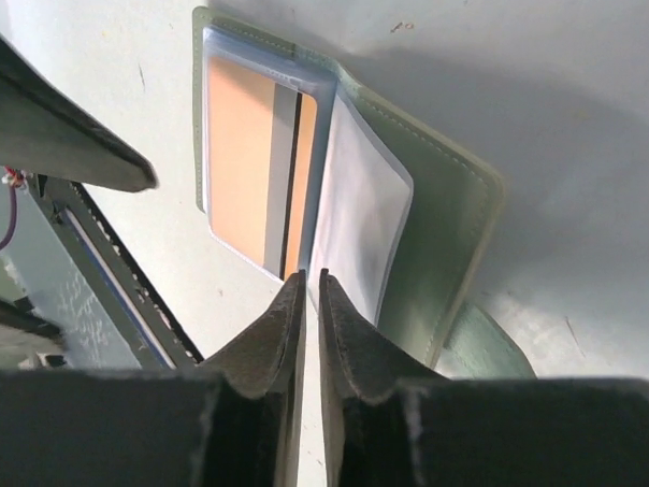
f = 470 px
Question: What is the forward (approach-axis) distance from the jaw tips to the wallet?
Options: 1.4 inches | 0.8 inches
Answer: 1.4 inches

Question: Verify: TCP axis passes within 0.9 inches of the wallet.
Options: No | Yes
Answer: Yes

